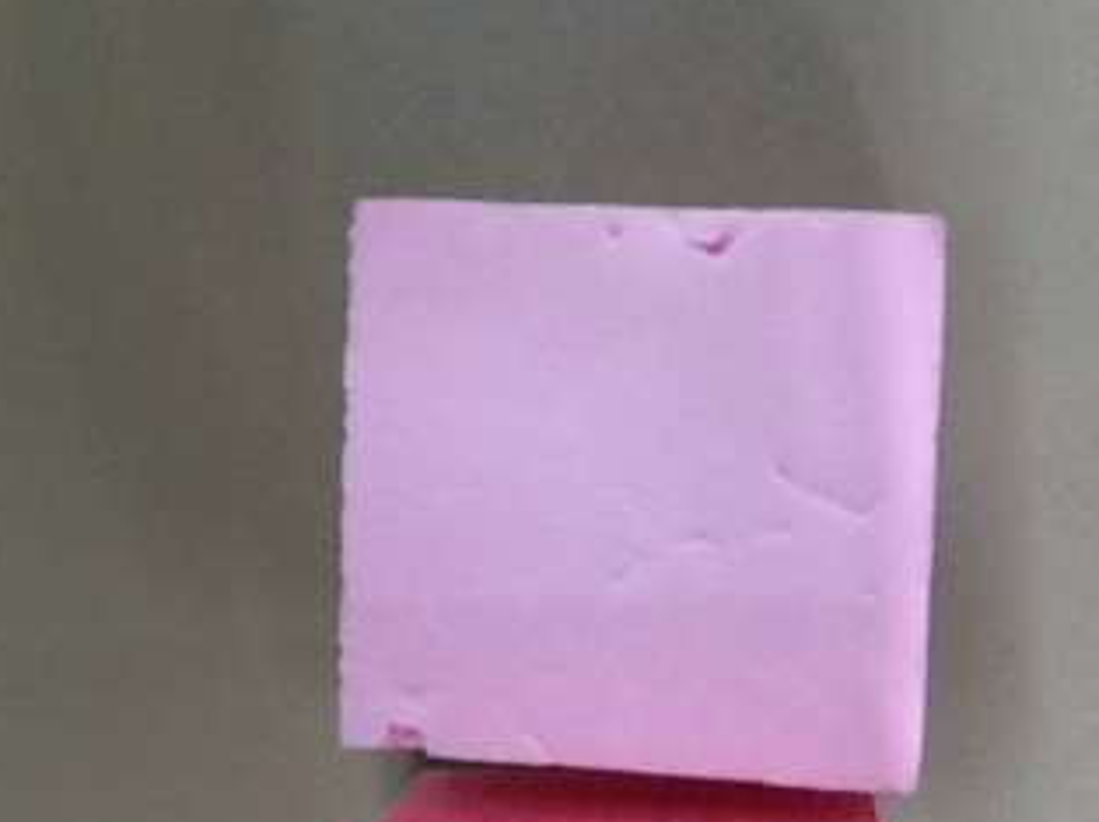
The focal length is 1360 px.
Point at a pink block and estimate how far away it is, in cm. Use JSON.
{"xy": [642, 459], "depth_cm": 14.2}
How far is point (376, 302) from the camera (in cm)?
14.5
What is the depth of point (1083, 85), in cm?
19.0
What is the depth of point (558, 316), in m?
0.142
